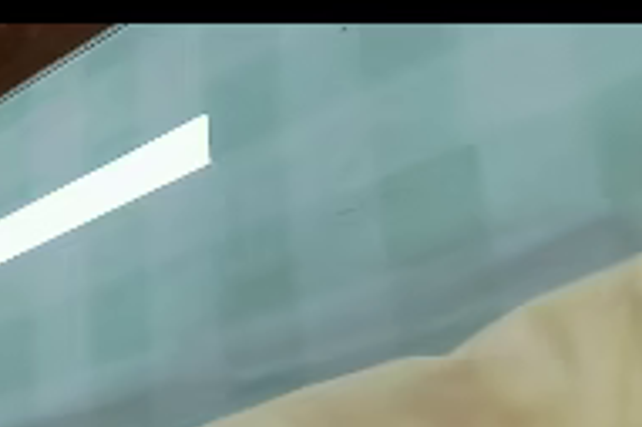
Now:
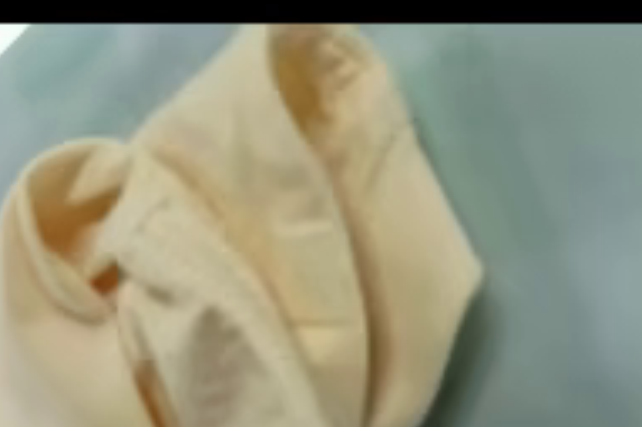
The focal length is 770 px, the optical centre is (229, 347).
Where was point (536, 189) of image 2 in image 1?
out of view
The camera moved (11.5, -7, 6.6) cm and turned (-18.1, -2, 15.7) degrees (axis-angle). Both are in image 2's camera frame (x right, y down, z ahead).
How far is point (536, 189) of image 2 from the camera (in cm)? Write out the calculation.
Same point in image 1: out of view, so can't triangulate
Estimated depth ~ 13.1 cm
